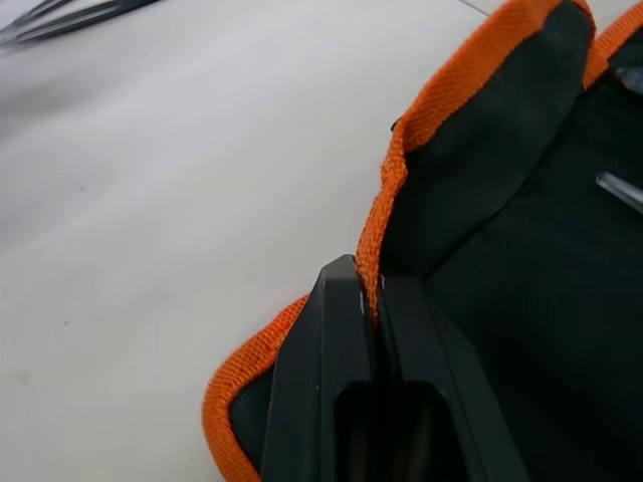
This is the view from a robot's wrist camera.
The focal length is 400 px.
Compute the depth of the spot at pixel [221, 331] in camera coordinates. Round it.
10 cm
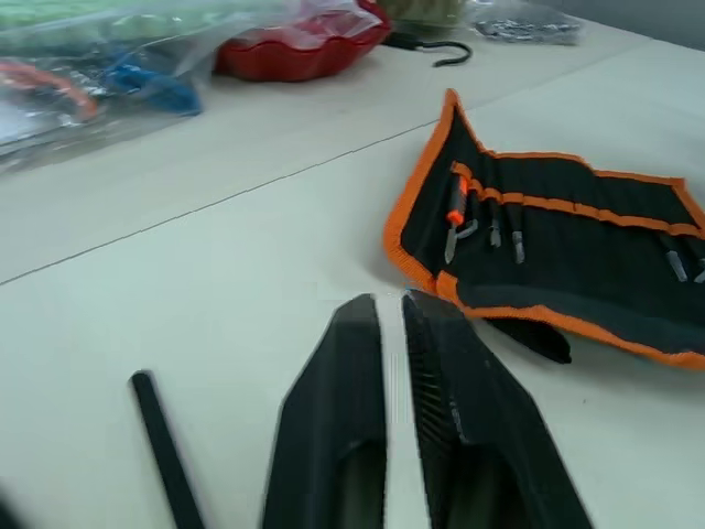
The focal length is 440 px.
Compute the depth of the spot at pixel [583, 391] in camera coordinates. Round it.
19 cm
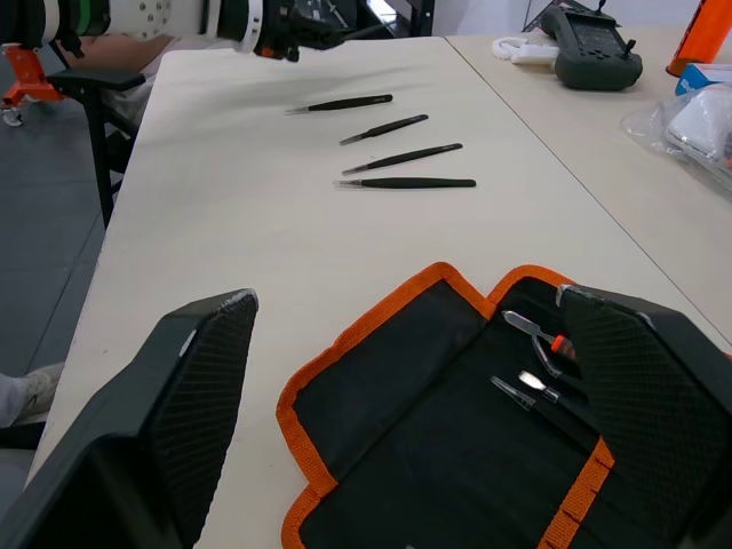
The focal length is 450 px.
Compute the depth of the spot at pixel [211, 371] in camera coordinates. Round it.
7 cm
